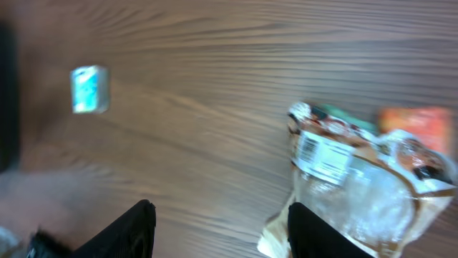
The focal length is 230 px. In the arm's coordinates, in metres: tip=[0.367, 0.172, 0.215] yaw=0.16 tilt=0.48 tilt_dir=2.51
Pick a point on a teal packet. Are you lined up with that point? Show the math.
Teal packet: pixel (88, 76)
Going straight down, the gripper lands at: (287, 140)
Gap right in the image: about -0.325 m
Gap up in the image: about 0.093 m
Image right, in the arm's axes = (cos(yaw), sin(yaw)) = (cos(0.16), sin(0.16)) = (0.987, 0.159)
Image up, in the arm's axes = (-sin(yaw), cos(yaw)) = (-0.159, 0.987)
Move = gap right * image right + gap up * image up = -0.325 * (0.987, 0.159) + 0.093 * (-0.159, 0.987) = (-0.336, 0.040) m
Goal = tip + move = (0.367, 0.172) + (-0.336, 0.040) = (0.031, 0.212) m
Length of the move = sqrt((-0.336)^2 + 0.040^2) = 0.338 m
Lined up (within 0.02 m)? 0.338 >= 0.02, so no
